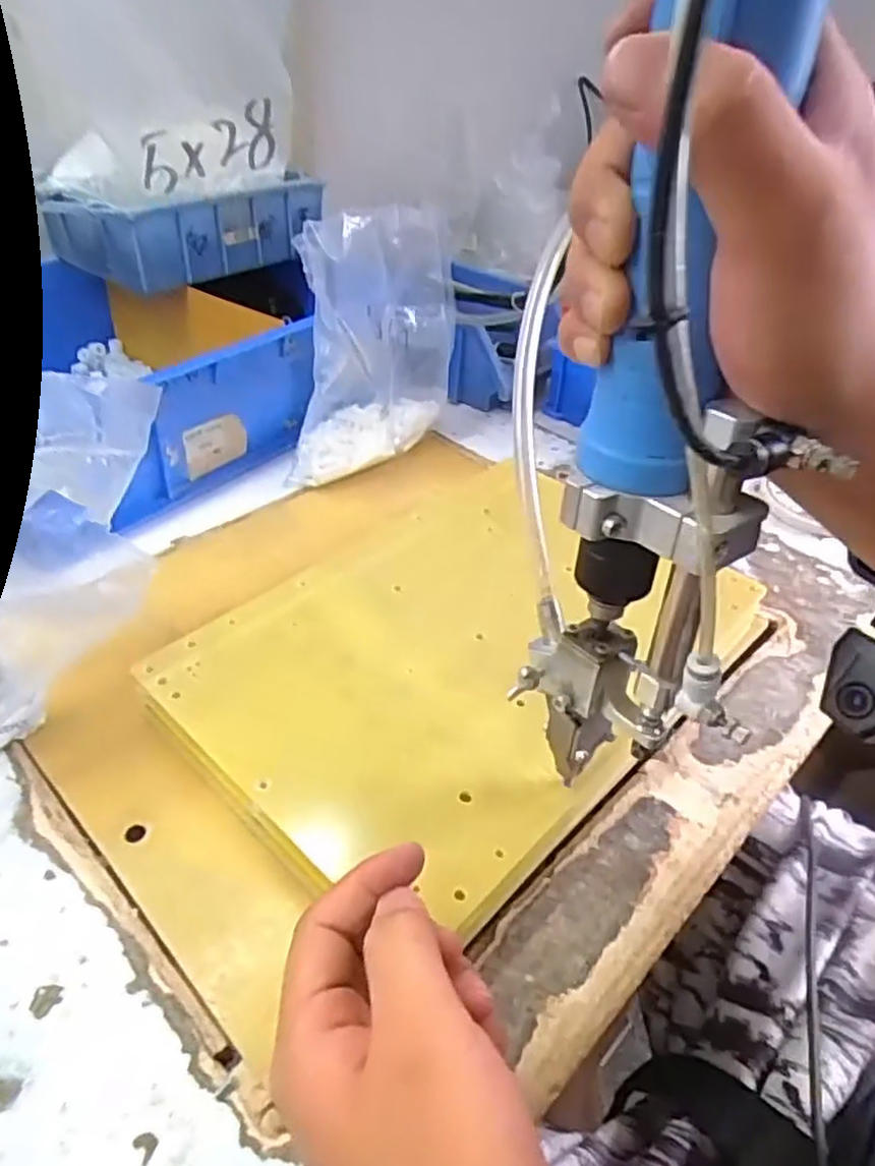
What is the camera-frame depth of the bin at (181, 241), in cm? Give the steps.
Edge pixels: (48, 238), (322, 214)
Physical size parallel to the image plane ~ 22.2 cm
Size in pixels = sqrt((322 - 48)**2 + (238 - 214)**2) = 275 px
Focal length ~ 720 px
Depth = focal length * physical size / size in pixels = 720 * 22.2 / 275 = 58.1 cm
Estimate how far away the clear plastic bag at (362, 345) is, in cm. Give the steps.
Edge pixels: (376, 209), (371, 466)
Physical size parallel to the image plane ~ 18.3 cm
Size in pixels = sqrt((376 - 371)**2 + (466 - 209)**2) = 257 px
Depth = focal length * physical size / size in pixels = 720 * 18.3 / 257 = 51.3 cm
